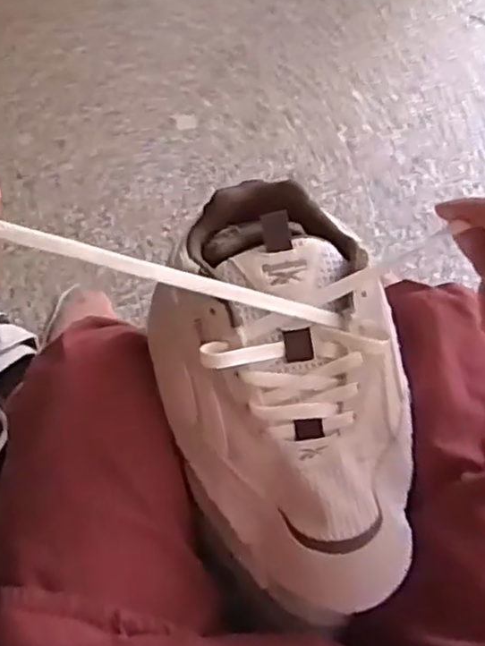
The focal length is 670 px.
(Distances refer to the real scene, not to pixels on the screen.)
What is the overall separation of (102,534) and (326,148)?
77.5 cm

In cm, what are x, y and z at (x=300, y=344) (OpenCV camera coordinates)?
(3.1, 1.0, 37.5)

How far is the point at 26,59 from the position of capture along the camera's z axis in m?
1.050

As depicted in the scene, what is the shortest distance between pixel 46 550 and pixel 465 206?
299 millimetres

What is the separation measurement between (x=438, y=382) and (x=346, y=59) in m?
0.828

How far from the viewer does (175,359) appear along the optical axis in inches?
15.92

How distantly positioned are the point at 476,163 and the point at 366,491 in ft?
2.619

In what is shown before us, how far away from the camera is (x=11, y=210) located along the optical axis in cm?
91.4

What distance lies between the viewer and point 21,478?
40.5cm

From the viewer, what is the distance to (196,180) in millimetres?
999

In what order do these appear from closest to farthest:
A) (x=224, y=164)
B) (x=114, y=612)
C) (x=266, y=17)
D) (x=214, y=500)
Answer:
(x=114, y=612)
(x=214, y=500)
(x=224, y=164)
(x=266, y=17)

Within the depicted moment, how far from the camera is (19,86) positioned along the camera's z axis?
103.1 cm

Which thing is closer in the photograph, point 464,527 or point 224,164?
point 464,527

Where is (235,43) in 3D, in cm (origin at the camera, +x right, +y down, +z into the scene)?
(-1.2, -48.1, 110.0)

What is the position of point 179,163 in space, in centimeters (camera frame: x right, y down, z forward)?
(-9.9, -24.9, 100.9)

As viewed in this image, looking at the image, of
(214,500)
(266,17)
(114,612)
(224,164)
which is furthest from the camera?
(266,17)

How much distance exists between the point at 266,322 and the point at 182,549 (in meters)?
0.146

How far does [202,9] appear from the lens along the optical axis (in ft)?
3.685

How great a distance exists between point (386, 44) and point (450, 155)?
0.242m

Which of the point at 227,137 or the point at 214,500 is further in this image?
the point at 227,137

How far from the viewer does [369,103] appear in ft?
3.520

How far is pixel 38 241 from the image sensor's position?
297 millimetres

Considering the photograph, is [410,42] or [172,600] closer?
[172,600]
